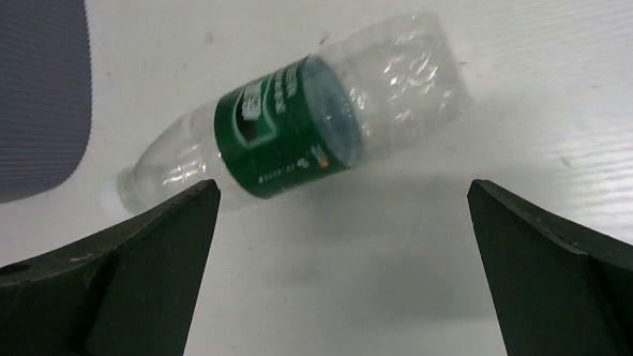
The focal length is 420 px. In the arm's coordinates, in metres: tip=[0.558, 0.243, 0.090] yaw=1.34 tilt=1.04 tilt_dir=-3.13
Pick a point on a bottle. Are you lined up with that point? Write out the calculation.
Bottle: at (410, 93)
Going straight down, the gripper lands at: (409, 189)
Error right in the picture ~ 0.003 m
Error up in the picture ~ 0.054 m
Picture right, in the arm's axes = (cos(yaw), sin(yaw)) = (cos(1.34), sin(1.34)) = (0.229, 0.973)
Picture up, in the arm's axes = (-sin(yaw), cos(yaw)) = (-0.973, 0.229)
Move = error right * picture right + error up * picture up = 0.003 * (0.229, 0.973) + 0.054 * (-0.973, 0.229) = (-0.052, 0.015) m
Goal = tip + move = (0.558, 0.243) + (-0.052, 0.015) = (0.506, 0.258) m
Distance to move = sqrt((-0.052)**2 + 0.015**2) = 0.054 m
Lined up (within 0.02 m)? 0.054 >= 0.02, so no
